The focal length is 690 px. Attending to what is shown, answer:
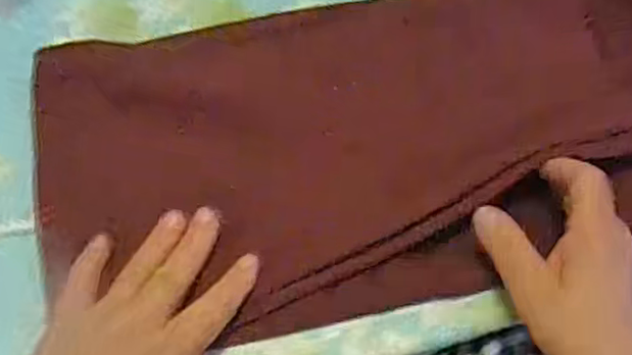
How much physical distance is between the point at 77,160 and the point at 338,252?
16.3cm

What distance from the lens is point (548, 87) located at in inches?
16.61

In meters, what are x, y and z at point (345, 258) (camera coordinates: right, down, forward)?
(0.018, 0.048, 0.402)

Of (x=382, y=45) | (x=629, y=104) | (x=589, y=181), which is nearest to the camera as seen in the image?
(x=589, y=181)

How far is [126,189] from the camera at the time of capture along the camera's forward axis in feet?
1.375

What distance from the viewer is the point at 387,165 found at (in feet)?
1.402

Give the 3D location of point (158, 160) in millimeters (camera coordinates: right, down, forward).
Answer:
(-93, -9, 425)

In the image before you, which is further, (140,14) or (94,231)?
(140,14)

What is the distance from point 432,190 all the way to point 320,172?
0.070 meters

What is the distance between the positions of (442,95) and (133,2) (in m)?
0.240

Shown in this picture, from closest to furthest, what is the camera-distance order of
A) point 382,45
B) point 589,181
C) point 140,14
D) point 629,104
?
1. point 589,181
2. point 629,104
3. point 382,45
4. point 140,14

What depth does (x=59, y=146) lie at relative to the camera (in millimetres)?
425

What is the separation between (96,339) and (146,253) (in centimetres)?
5.5

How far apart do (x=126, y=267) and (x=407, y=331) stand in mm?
165

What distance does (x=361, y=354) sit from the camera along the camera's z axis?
39.5 cm

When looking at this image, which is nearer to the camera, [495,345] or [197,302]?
[197,302]

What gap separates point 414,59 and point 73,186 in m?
0.223

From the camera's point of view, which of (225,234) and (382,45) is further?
(382,45)

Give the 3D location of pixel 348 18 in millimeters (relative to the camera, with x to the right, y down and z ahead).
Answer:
(22, -104, 461)

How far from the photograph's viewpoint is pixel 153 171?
42.3 cm

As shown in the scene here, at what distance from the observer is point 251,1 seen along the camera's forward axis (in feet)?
1.679

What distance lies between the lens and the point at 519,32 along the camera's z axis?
43.7cm

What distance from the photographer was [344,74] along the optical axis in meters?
0.451
